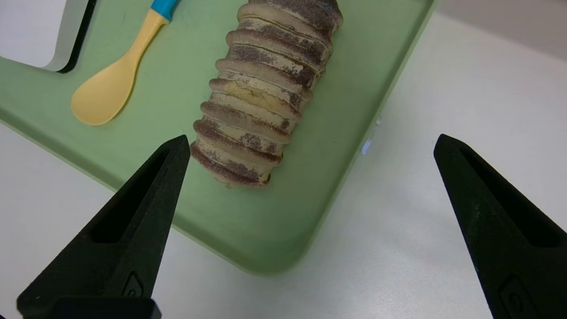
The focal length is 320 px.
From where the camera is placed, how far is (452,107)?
0.22 meters

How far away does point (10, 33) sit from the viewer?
0.25 metres

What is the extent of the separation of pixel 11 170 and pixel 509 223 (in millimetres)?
346

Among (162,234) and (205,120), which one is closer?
(162,234)

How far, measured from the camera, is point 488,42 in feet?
0.73

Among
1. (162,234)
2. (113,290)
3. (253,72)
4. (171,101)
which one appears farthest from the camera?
(171,101)

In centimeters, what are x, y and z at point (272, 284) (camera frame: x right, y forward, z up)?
(-0.8, 23.1, -9.0)

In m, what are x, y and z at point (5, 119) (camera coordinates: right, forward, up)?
(-0.239, 0.274, 0.034)

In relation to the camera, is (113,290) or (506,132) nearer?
(113,290)

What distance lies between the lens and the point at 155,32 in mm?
258

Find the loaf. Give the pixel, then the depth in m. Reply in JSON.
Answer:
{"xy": [265, 88], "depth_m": 0.199}

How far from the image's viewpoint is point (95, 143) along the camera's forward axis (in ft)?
0.85

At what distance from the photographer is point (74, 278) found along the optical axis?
0.207ft

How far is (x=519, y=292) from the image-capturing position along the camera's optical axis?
7.3 cm

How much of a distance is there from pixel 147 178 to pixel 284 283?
0.16 m

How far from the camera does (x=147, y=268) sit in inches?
3.24

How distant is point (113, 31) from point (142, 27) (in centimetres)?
3.4

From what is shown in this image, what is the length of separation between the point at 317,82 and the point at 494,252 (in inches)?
6.91
